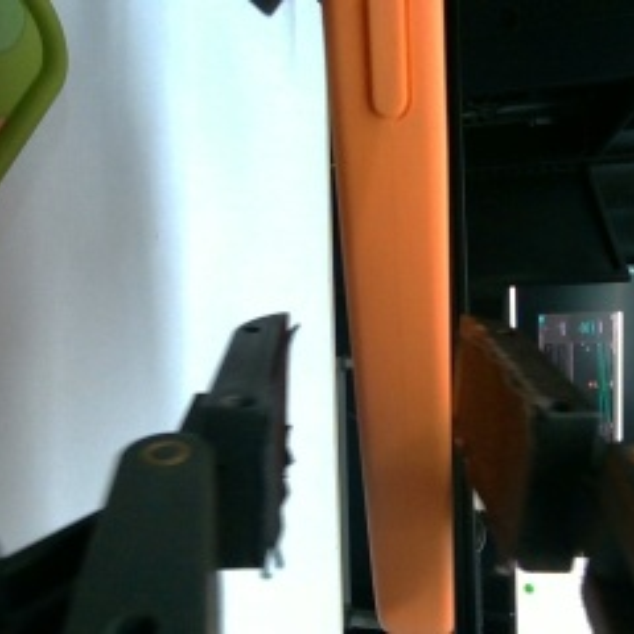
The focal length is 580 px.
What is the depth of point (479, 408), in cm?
9.2
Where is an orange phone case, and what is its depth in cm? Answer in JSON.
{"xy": [384, 33], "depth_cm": 7.2}
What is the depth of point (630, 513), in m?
0.06
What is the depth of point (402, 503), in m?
0.09
